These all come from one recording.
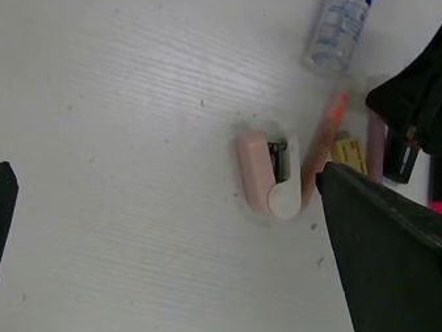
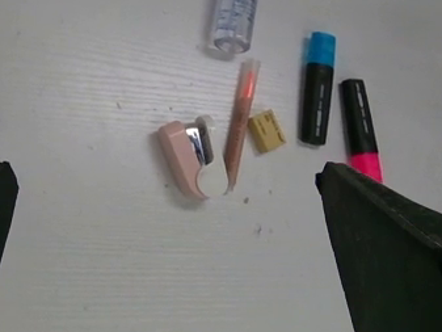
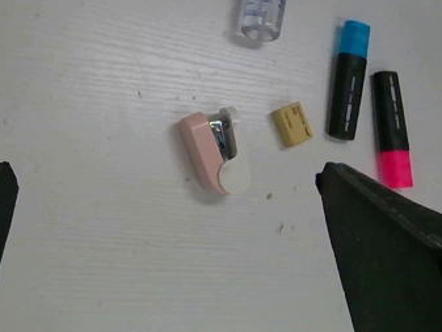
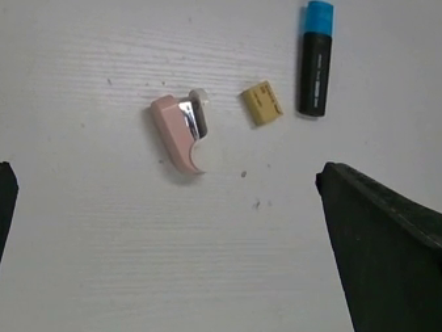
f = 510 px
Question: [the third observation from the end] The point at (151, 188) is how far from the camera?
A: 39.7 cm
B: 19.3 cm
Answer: A

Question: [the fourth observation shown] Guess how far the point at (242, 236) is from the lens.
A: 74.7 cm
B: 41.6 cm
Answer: B

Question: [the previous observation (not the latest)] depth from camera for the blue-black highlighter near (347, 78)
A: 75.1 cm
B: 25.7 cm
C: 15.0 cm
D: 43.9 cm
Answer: D

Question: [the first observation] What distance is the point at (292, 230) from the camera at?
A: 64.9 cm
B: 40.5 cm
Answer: B

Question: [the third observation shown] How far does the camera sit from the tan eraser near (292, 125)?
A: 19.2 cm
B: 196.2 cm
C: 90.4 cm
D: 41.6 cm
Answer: D

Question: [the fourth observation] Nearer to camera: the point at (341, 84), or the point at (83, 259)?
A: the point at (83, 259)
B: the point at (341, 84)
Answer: A

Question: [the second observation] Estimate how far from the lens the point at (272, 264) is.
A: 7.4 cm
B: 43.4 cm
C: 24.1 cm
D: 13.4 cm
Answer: B

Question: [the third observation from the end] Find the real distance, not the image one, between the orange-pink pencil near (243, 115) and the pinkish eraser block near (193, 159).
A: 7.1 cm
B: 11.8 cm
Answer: A

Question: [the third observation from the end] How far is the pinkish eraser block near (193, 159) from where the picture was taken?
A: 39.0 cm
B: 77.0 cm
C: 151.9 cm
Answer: A

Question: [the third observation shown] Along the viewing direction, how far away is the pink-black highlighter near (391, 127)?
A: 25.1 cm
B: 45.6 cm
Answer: B

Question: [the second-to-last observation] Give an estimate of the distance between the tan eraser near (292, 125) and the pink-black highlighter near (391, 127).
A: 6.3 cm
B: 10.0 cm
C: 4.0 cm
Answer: B

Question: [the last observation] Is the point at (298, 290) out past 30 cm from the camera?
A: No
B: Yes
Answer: B

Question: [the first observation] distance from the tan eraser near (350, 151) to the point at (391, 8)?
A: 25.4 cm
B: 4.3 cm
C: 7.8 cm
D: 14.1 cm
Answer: D

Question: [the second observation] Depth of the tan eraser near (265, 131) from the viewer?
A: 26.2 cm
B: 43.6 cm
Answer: B

